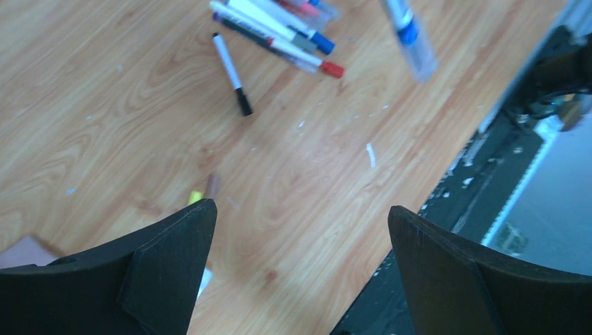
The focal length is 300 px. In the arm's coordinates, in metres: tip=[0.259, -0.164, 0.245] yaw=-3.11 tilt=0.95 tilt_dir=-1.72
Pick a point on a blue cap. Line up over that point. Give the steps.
Blue cap: pixel (325, 45)
Spot straight below the gripper: (255, 194)
Gap right in the picture: about 0.082 m
Gap up in the picture: about 0.193 m
Picture right, in the arm's axes = (cos(yaw), sin(yaw)) = (cos(-3.11), sin(-3.11)) = (-1.000, -0.032)
Picture up, in the arm's axes = (-sin(yaw), cos(yaw)) = (0.032, -1.000)
Move = gap right * picture right + gap up * picture up = 0.082 * (-1.000, -0.032) + 0.193 * (0.032, -1.000) = (-0.076, -0.196) m
New position = tip + move = (0.259, -0.164) + (-0.076, -0.196) = (0.183, -0.360) m
Length of the move = sqrt((-0.076)^2 + (-0.196)^2) = 0.210 m
Lined up already (within 0.02 m)? 0.210 >= 0.02, so no
